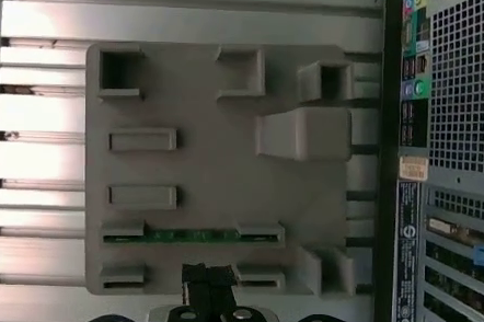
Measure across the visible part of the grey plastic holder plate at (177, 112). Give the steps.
Real size ≈ 21.5 cm
Edges: (87, 169), (345, 169)
Apparent size = 345 - 87 = 258 px
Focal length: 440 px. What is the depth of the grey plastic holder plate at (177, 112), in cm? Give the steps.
Depth = focal length × real size / apparent size = 440 × 21.5 / 258 = 36.7 cm
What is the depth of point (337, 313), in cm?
36.5
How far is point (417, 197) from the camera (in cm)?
33.6
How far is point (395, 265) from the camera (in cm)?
35.1
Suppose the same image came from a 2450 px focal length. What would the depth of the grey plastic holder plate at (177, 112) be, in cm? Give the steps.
Depth = focal length × real size / apparent size = 2450 × 21.5 / 258 = 204.2 cm
